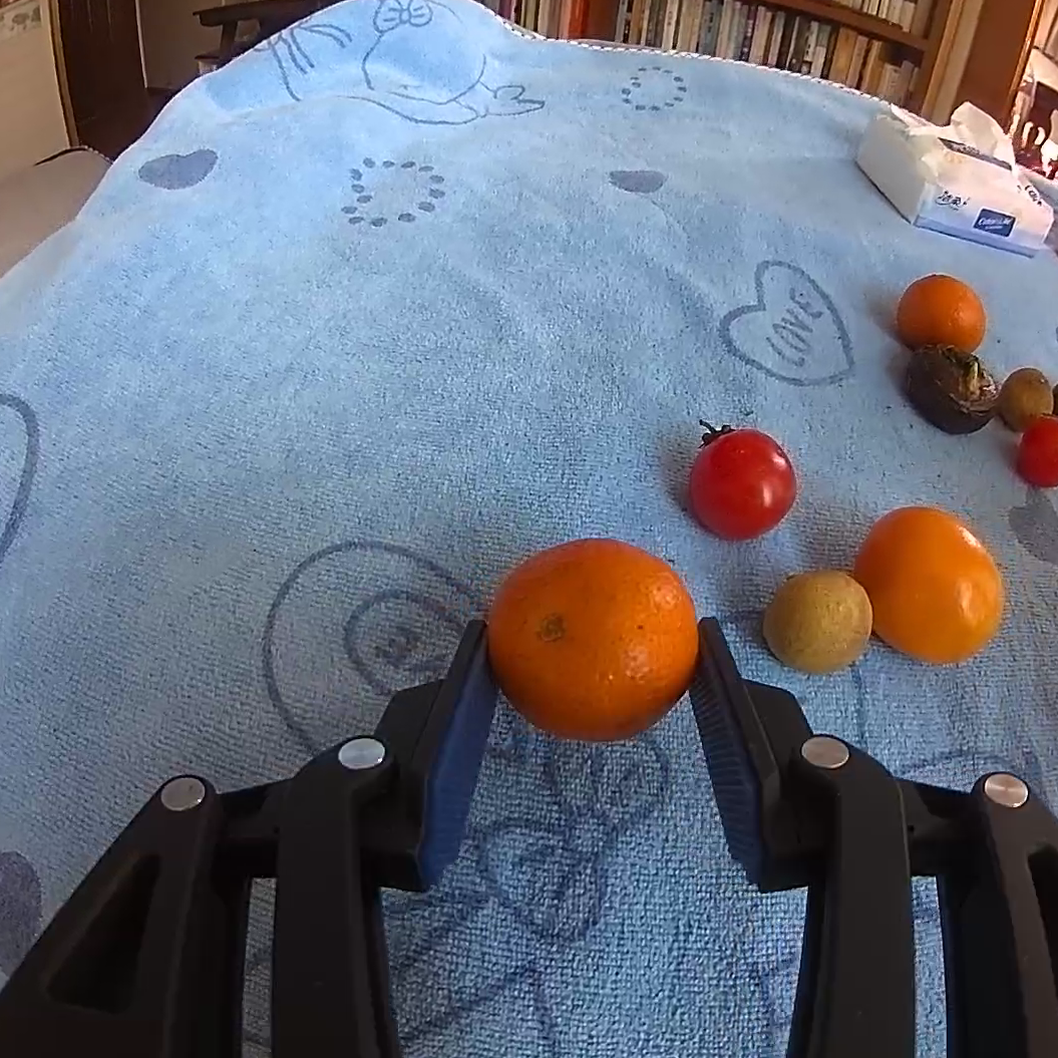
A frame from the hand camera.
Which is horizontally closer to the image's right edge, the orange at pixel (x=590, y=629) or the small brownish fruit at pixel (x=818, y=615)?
the small brownish fruit
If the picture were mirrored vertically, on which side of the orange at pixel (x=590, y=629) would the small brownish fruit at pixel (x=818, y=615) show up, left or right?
right
